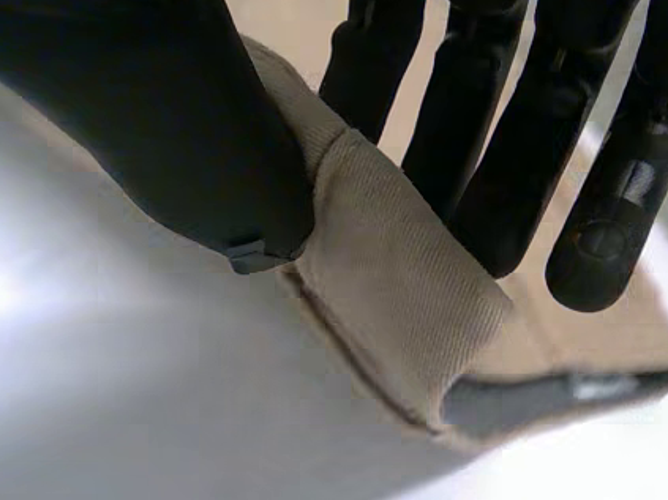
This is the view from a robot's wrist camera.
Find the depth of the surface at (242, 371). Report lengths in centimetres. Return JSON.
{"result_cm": 21.0}
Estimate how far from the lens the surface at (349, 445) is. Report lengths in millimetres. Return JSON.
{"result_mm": 217}
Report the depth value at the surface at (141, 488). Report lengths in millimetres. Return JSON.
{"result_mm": 170}
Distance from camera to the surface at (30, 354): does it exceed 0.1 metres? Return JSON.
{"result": true}
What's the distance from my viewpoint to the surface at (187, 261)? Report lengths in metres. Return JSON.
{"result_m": 0.225}
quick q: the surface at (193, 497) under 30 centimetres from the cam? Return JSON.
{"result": true}
